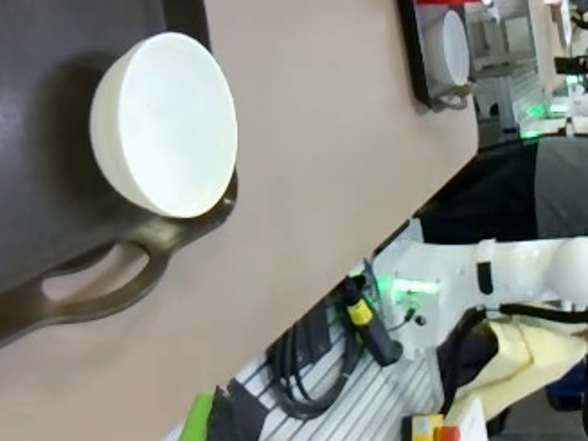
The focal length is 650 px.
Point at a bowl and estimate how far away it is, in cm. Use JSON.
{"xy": [164, 130], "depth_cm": 39.3}
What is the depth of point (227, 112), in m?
0.43
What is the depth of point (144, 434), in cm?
40.8
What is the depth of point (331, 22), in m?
0.72
